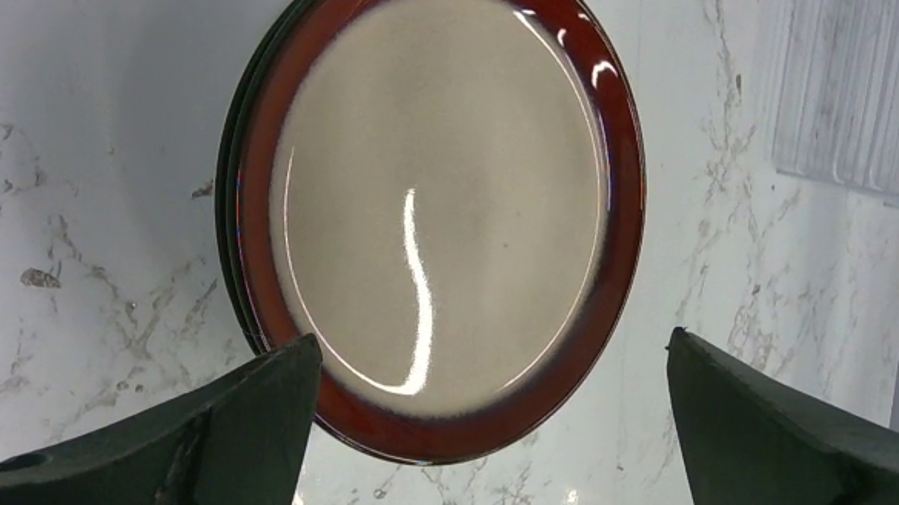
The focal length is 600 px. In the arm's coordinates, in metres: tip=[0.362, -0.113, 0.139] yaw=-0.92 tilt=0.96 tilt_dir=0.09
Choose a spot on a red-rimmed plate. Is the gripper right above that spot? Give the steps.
Red-rimmed plate: pixel (438, 191)
Where the gripper would land: (335, 297)
Offset right in the picture: about 0.047 m
Offset up in the picture: about 0.041 m
Picture right, in the arm's axes = (cos(yaw), sin(yaw)) = (cos(-0.92), sin(-0.92)) = (0.606, -0.796)
Picture up, in the arm's axes = (-sin(yaw), cos(yaw)) = (0.796, 0.606)
Move = offset right * picture right + offset up * picture up = 0.047 * (0.606, -0.796) + 0.041 * (0.796, 0.606) = (0.061, -0.013) m
New position = tip + move = (0.362, -0.113) + (0.061, -0.013) = (0.423, -0.126) m
Length of the move = sqrt(0.061^2 + (-0.013)^2) = 0.062 m
Lined up (within 0.02 m)? 0.062 >= 0.02, so no
